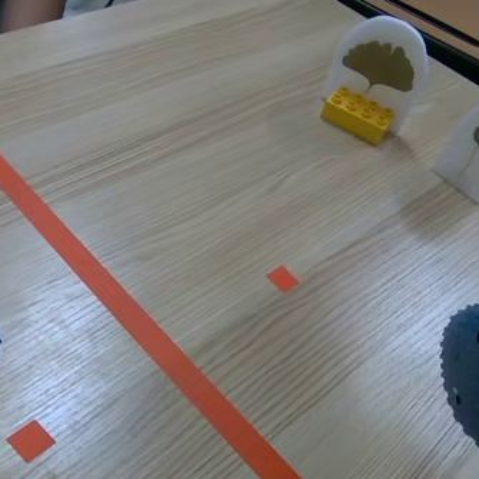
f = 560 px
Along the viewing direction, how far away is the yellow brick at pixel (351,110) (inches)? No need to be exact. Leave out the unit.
21
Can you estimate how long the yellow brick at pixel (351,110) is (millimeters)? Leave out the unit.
66
